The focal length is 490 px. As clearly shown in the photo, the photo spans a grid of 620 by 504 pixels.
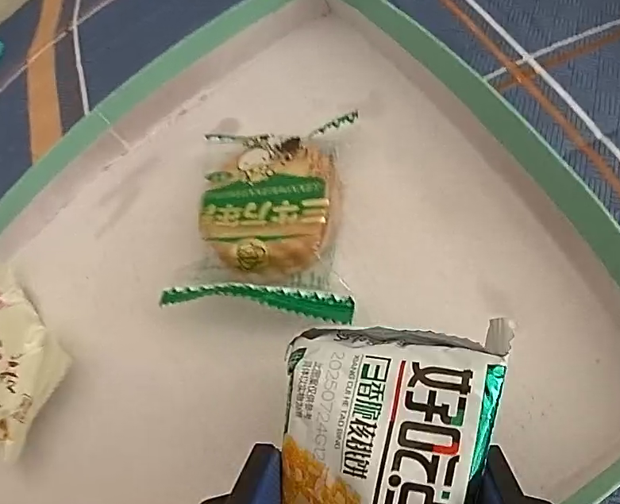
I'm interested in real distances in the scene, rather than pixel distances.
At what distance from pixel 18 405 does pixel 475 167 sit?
210 millimetres

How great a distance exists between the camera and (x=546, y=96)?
0.172 meters

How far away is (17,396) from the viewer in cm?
17.9

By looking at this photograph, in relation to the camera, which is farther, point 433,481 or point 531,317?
point 531,317

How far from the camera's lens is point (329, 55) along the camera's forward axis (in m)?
0.210

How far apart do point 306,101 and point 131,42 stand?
0.141 metres

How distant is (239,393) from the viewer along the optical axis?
16.4 cm

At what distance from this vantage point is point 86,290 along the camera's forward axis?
0.205 metres

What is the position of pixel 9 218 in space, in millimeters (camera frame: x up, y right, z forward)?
(23, -155, 218)

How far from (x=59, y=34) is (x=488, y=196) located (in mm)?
324

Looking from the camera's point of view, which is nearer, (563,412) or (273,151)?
(563,412)

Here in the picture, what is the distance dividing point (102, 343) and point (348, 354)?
12.5 cm

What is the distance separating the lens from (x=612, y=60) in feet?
0.557

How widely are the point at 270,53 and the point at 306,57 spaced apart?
2.0cm

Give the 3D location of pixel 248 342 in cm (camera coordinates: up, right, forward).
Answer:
(-3.2, -2.2, 17.0)

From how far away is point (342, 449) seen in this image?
0.104 meters

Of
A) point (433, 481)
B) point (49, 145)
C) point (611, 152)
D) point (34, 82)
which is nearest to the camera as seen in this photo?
point (433, 481)

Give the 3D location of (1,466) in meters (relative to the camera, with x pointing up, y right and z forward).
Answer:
(-0.097, -0.157, 0.190)

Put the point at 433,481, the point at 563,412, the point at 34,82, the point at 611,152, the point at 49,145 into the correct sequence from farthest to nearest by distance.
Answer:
the point at 34,82 > the point at 49,145 > the point at 611,152 > the point at 563,412 > the point at 433,481

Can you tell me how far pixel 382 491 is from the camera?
3.81 inches

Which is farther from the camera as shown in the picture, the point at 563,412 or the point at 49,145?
the point at 49,145

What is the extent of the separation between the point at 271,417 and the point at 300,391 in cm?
4.9

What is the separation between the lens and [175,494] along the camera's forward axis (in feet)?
0.519
